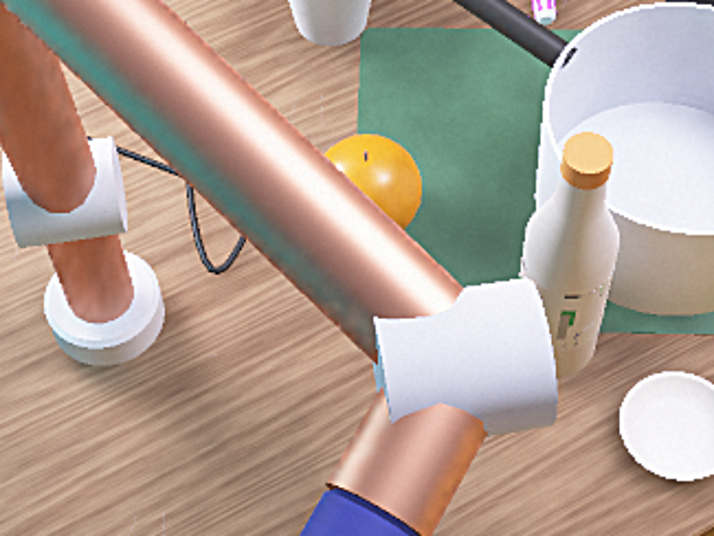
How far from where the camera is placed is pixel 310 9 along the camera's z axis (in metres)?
1.171

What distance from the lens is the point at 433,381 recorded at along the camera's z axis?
22.98 inches

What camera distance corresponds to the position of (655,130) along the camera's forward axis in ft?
3.803

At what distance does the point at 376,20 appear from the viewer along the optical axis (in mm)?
1229

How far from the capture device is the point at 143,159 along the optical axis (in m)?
1.156

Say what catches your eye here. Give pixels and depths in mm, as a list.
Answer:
- bowl [679, 425]: 1030 mm
- pot [673, 130]: 1159 mm

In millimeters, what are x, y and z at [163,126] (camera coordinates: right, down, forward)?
(-78, -57, 604)

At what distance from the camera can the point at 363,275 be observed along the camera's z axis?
0.595 m

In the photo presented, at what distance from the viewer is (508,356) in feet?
1.923

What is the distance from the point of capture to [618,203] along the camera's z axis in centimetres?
112.5
